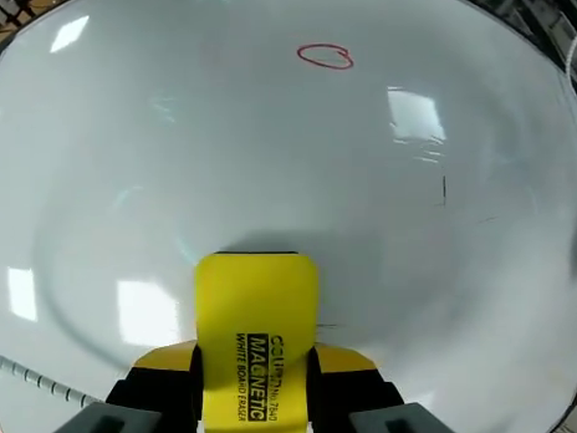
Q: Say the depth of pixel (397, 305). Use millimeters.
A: about 127 mm
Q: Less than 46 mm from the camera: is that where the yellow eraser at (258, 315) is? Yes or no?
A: no
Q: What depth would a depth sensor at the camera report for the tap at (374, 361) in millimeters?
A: This photo doesn't show any tap.
